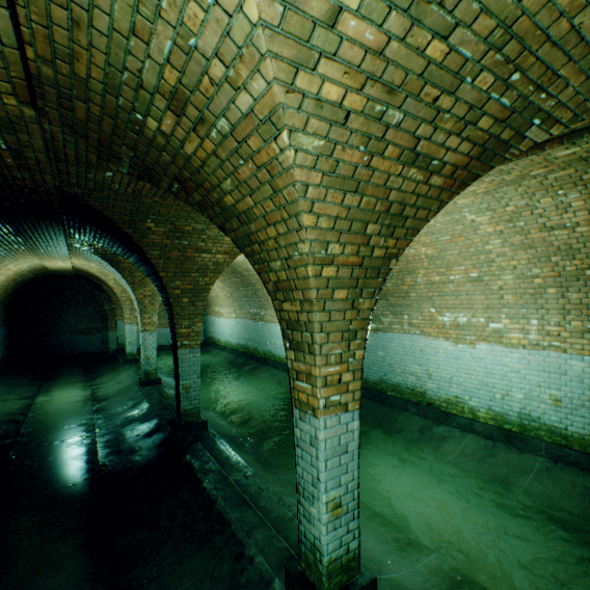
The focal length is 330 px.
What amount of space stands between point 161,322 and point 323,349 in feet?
66.9

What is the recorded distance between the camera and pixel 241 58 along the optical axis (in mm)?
1656

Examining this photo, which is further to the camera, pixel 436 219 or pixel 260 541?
pixel 436 219

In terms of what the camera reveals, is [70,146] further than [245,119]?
Yes

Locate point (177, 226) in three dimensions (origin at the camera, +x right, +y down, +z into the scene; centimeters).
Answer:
(-204, -117, 593)

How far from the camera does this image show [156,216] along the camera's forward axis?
5565 millimetres

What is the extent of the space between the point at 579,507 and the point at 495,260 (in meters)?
3.96

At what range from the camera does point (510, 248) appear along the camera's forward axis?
220 inches

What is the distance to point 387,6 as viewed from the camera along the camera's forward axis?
1548mm

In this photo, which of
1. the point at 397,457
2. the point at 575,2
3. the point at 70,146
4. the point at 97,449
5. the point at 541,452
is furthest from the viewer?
the point at 97,449

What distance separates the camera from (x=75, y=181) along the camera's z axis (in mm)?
4357

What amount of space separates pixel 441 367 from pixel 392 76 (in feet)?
22.1

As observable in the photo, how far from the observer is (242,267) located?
1358 centimetres

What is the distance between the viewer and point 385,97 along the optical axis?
1.92 metres

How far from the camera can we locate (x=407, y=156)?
2.32 meters

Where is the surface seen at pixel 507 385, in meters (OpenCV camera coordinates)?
(4.05, 1.74, 6.12)

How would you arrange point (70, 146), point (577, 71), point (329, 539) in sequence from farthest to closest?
point (70, 146)
point (329, 539)
point (577, 71)

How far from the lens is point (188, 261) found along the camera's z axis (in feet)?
21.7

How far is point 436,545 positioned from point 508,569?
81 centimetres

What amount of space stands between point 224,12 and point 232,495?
5.27 metres

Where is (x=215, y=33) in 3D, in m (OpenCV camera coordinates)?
(-0.37, -1.21, 1.61)

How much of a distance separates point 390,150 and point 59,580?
585cm

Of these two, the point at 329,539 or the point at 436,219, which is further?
the point at 436,219
